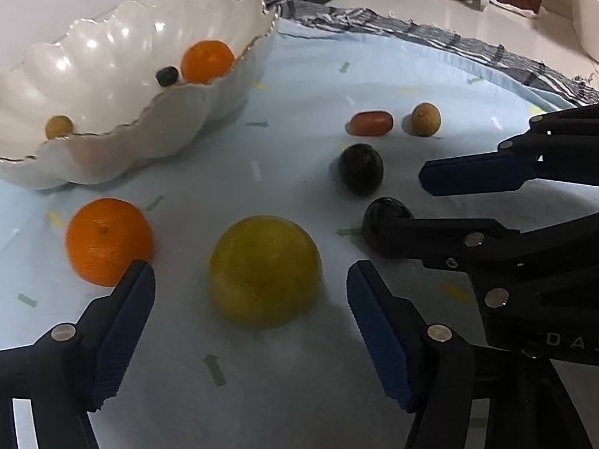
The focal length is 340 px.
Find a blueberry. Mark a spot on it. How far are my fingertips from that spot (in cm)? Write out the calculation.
Where the fingertips would meet: pixel (249, 265), depth ≈ 13.1 cm
Blueberry: pixel (360, 165), depth ≈ 17.7 cm
Forward = object depth - fingertip depth = 17.7 - 13.1 = 4.6 cm
Right of the fingertips ≈ 6.0 cm
Down from the fingertips ≈ -4.0 cm
Straight-line distance = sqrt(forward^2 + right^2 + down^2) = sqrt(4.6^2 + 6.0^2 + (-4.0)^2) = 8.6 cm
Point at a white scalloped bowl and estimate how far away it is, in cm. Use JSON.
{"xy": [93, 77], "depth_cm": 33.7}
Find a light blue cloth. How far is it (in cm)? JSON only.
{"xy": [302, 435], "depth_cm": 10.4}
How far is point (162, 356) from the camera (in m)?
0.136
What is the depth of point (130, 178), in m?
0.224
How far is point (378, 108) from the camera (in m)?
0.234
